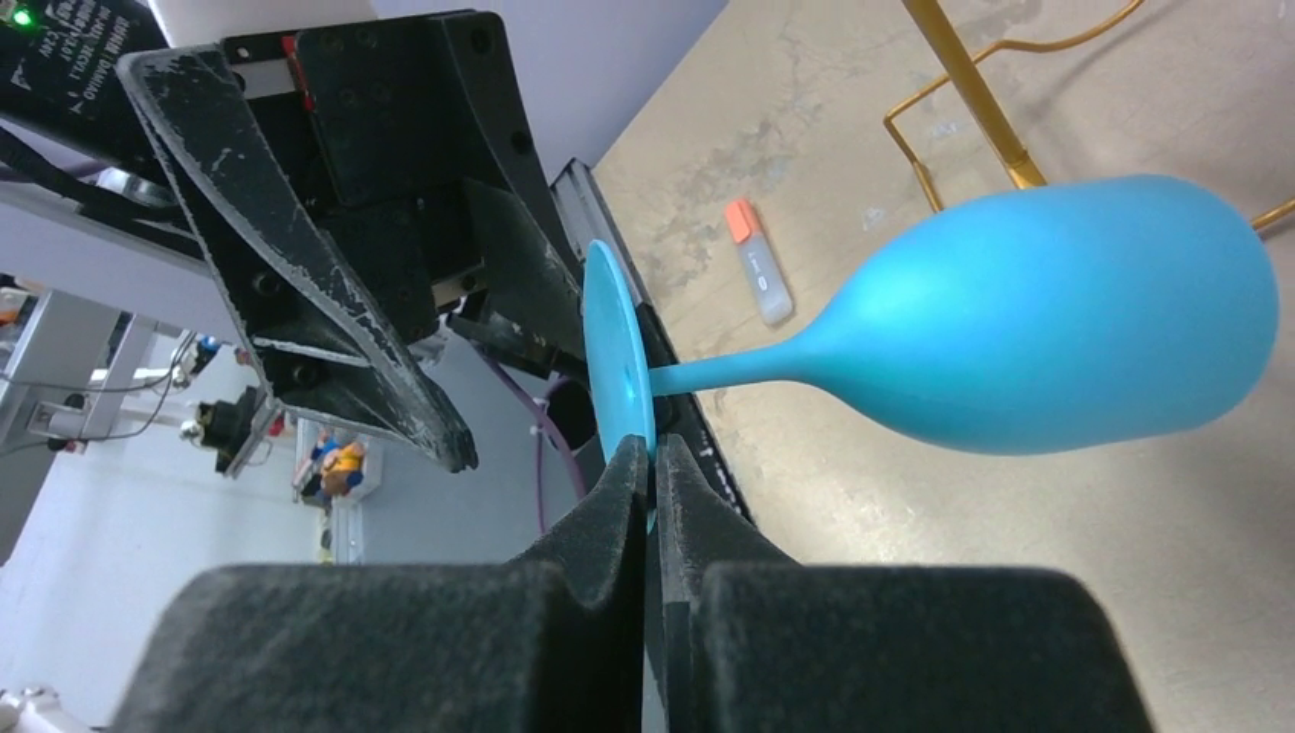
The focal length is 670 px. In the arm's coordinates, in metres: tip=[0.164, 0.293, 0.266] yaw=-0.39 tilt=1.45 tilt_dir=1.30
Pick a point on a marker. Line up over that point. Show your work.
Marker: pixel (767, 281)
Going straight down, the gripper lands at: (1035, 593)
Error right in the image ≈ -0.116 m
Error up in the image ≈ 0.229 m
Image right, in the arm's axes = (cos(yaw), sin(yaw)) = (cos(-0.39), sin(-0.39)) = (0.925, -0.380)
Image up, in the arm's axes = (-sin(yaw), cos(yaw)) = (0.380, 0.925)
Move = error right × image right + error up × image up = -0.116 × (0.925, -0.380) + 0.229 × (0.380, 0.925) = (-0.020, 0.256) m
Goal = tip + move = (0.164, 0.293) + (-0.020, 0.256) = (0.144, 0.549) m
Distance to move = √((-0.020)² + 0.256²) = 0.257 m
Lined up to begin with (within 0.02 m)? 0.257 ≥ 0.02, so no
